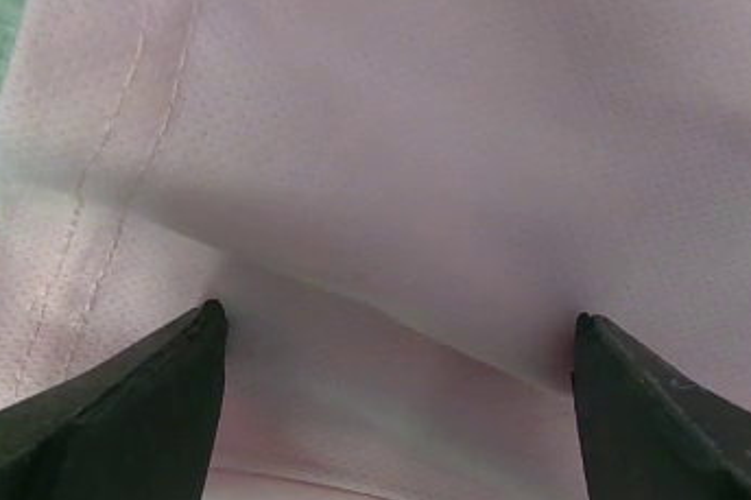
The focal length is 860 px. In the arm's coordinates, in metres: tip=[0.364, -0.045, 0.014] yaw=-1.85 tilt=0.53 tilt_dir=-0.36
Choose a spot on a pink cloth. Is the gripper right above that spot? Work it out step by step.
Pink cloth: at (370, 79)
Going straight down, the gripper lands at: (397, 329)
Offset right in the image ≈ -0.003 m
Offset up in the image ≈ 0.045 m
Image right, in the arm's axes = (cos(yaw), sin(yaw)) = (cos(-1.85), sin(-1.85)) = (-0.276, -0.961)
Image up, in the arm's axes = (-sin(yaw), cos(yaw)) = (0.961, -0.276)
Move = offset right * image right + offset up * image up = -0.003 * (-0.276, -0.961) + 0.045 * (0.961, -0.276) = (0.044, -0.010) m
Target = tip + move = (0.364, -0.045) + (0.044, -0.010) = (0.408, -0.055) m
Distance to move = sqrt(0.044^2 + (-0.010)^2) = 0.045 m
Lined up (within 0.02 m)? 0.045 >= 0.02, so no
